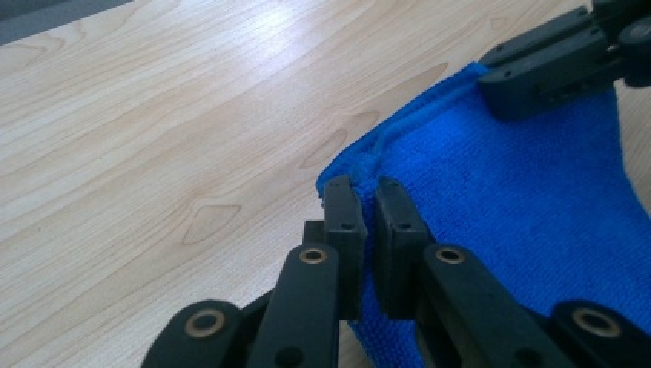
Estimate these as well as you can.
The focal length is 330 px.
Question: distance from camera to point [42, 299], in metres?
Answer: 0.137 metres

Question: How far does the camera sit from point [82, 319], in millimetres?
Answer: 134 millimetres

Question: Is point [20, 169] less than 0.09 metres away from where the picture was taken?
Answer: no

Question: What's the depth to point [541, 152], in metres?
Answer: 0.142 metres

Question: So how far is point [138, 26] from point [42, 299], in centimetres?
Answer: 18.0 centimetres

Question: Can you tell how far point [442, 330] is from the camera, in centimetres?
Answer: 6.5 centimetres

